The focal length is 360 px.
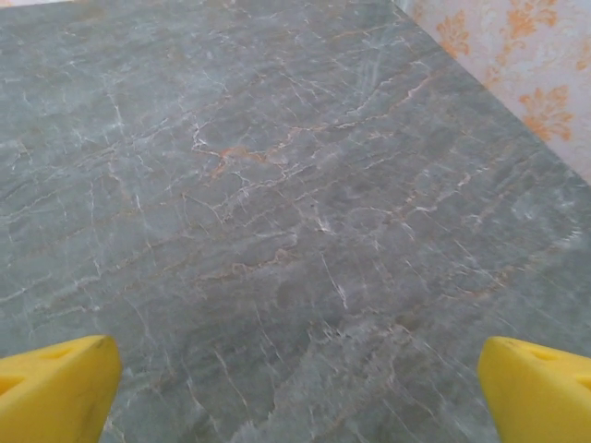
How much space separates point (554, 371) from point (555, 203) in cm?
17.8

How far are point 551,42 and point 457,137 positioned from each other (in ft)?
0.433

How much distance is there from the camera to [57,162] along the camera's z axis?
222 millimetres

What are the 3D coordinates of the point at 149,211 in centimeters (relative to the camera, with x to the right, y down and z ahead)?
(-8.4, -0.4, 20.1)

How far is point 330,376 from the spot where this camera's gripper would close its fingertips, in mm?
68

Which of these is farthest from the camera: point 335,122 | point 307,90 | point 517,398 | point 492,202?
point 307,90

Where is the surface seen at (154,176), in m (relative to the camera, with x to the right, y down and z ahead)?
(-0.087, -0.025, 0.217)

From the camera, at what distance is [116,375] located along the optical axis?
94mm

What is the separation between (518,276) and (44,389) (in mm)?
196

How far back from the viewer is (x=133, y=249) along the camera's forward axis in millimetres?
186

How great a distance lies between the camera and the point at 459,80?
285 millimetres

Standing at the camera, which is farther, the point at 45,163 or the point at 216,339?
the point at 45,163

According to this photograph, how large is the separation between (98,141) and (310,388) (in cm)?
20.0

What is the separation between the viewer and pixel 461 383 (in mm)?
151

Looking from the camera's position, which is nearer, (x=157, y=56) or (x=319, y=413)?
(x=319, y=413)

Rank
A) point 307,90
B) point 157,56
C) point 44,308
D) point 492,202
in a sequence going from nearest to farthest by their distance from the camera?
point 44,308 → point 492,202 → point 307,90 → point 157,56

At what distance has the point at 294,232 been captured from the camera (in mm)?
195

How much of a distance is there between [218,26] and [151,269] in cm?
25.2

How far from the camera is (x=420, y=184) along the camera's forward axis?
0.714ft

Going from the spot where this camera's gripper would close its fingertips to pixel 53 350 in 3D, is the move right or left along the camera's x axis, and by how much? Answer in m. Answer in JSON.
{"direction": "left", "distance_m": 0.056}

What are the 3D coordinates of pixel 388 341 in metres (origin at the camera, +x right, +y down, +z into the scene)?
(0.040, 0.055, 0.161)

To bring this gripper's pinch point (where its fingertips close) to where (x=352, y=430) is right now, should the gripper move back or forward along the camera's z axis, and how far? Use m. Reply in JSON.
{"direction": "forward", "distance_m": 0.047}

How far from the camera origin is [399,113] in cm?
25.8

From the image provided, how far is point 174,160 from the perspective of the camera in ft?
0.740

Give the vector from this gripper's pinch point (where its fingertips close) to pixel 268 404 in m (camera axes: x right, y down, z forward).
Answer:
(-0.013, 0.040, 0.052)

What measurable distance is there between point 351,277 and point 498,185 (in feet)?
0.377
